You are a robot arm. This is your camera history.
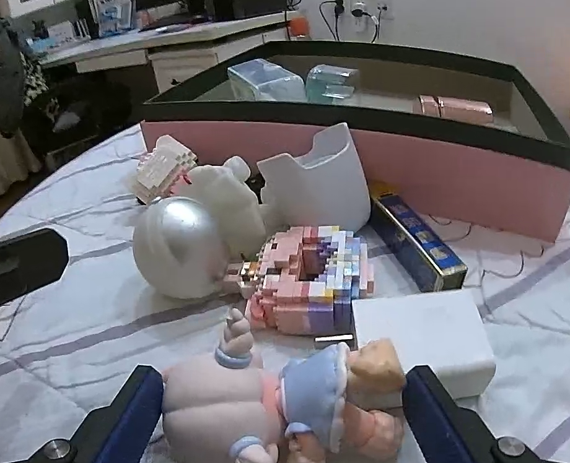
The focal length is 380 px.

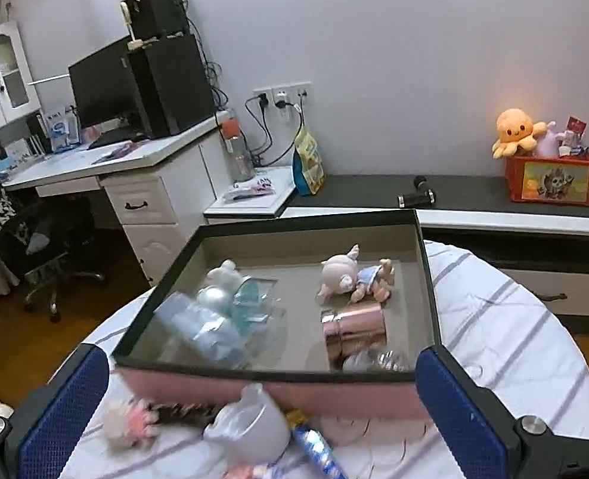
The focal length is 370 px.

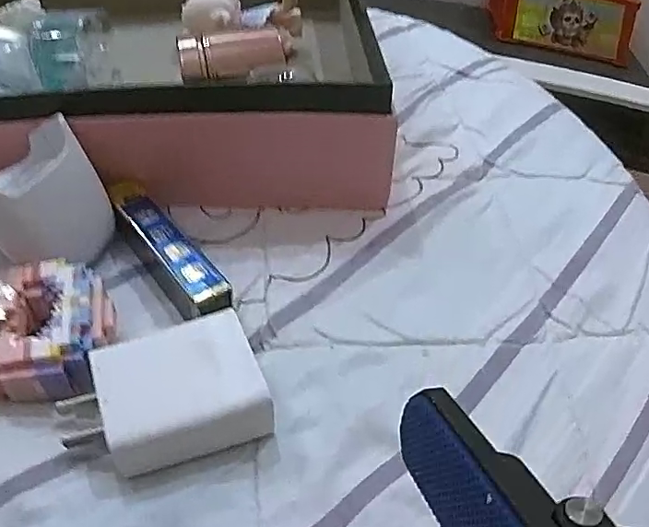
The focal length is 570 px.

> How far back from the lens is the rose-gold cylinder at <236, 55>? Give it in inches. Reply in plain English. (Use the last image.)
The depth at the rose-gold cylinder at <236, 55> is 10.2 in.
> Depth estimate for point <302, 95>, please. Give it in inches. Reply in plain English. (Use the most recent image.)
In camera coordinates, point <302, 95> has a depth of 8.4 in.
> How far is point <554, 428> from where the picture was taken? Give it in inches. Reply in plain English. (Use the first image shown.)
In camera coordinates, point <554, 428> has a depth of 4.0 in.
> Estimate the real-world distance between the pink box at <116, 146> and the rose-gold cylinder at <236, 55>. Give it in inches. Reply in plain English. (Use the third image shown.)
In the real scene, the pink box at <116, 146> and the rose-gold cylinder at <236, 55> are separated by 3.1 in, point to point.
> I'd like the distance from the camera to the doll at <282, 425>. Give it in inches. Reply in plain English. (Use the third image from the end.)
The range from the camera to the doll at <282, 425> is 3.9 in.
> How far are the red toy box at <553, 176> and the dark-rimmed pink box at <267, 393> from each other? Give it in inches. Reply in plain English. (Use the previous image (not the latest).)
The real-world distance between the red toy box at <553, 176> and the dark-rimmed pink box at <267, 393> is approximately 46.1 in.
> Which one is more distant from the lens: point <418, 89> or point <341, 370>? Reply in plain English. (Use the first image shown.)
Ranking point <418, 89> and point <341, 370> by depth, the farther comes out as point <418, 89>.
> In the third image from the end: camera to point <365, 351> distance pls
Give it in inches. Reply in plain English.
The distance from the camera to point <365, 351> is 4.1 in.
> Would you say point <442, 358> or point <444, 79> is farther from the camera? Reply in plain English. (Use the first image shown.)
Between point <442, 358> and point <444, 79>, the greater distance from the camera belongs to point <444, 79>.
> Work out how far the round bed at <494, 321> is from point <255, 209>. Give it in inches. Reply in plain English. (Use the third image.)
A string stretched from the round bed at <494, 321> to point <255, 209> would measure 4.4 in.
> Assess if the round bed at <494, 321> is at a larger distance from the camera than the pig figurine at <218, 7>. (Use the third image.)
No.
